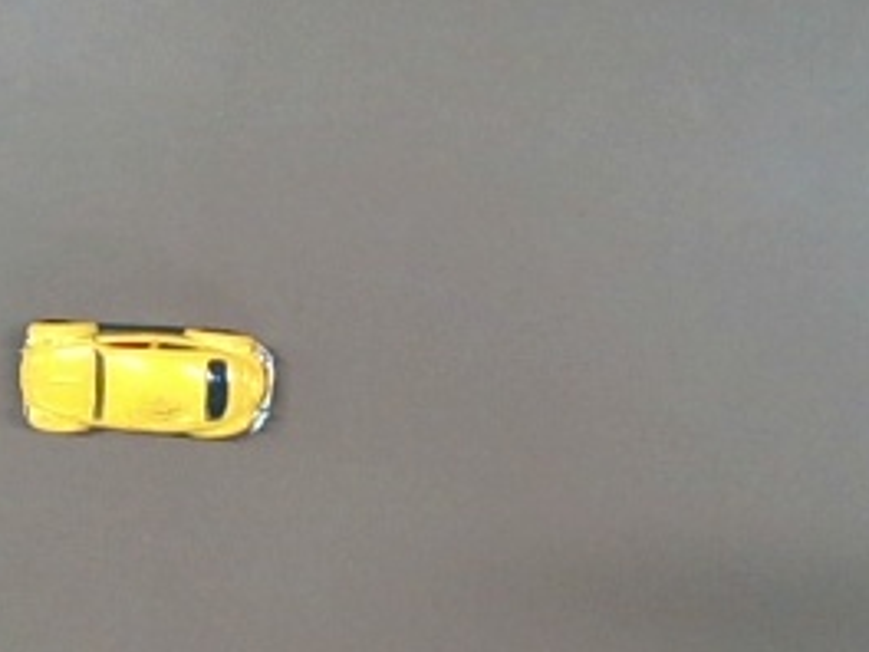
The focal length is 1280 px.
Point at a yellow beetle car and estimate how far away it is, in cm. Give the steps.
Position in the image: (90, 373)
Edge pixels: (20, 375), (270, 382)
Apparent span = √((270 - 20)² + (382 - 375)²) = 250 px
Actual span ≈ 10.6 cm
Distance = focal length · actual span / apparent span = 1280 · 10.6 / 250 = 54.3 cm
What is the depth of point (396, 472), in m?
0.578
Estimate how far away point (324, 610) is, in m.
0.591
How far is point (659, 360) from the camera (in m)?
0.568
